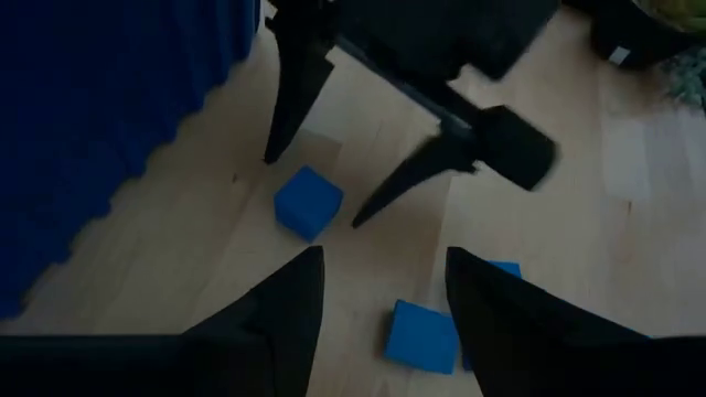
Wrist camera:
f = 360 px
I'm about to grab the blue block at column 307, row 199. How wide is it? approximately 3.5 centimeters
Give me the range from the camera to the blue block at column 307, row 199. approximately 21.3 centimeters
